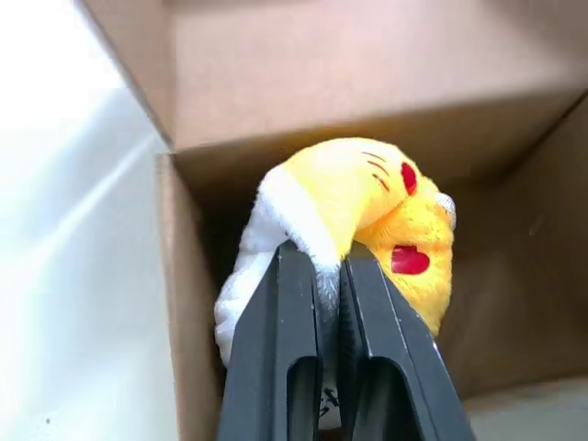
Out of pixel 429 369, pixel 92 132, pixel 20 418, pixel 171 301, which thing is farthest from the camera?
pixel 92 132

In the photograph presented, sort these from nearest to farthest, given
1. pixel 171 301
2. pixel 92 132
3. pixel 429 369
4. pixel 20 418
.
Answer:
pixel 429 369
pixel 171 301
pixel 20 418
pixel 92 132

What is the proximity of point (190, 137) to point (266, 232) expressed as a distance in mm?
40

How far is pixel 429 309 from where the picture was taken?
4.01 inches

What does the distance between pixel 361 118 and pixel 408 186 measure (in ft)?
0.09

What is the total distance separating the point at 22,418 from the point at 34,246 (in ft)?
0.24

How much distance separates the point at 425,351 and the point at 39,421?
0.15 metres

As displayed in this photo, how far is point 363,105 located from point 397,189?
31 millimetres

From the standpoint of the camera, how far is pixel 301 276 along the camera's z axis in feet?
0.23

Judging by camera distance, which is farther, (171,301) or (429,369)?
(171,301)

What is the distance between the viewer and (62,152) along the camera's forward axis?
0.19 m

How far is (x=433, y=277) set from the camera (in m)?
0.10

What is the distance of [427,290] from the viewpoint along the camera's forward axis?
103mm

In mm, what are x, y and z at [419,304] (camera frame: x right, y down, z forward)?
(35, 23, 100)

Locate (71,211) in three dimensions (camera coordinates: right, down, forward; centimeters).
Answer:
(-10.9, -0.5, 17.5)

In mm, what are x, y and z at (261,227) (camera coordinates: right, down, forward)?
(-8, 1, 92)

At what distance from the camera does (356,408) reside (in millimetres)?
64

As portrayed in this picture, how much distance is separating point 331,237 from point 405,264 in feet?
0.12

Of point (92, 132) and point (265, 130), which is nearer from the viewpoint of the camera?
point (265, 130)

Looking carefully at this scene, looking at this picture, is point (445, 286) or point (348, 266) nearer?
point (348, 266)

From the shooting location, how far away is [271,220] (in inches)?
3.51

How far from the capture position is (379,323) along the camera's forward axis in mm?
62

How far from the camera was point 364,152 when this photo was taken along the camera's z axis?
0.10 metres
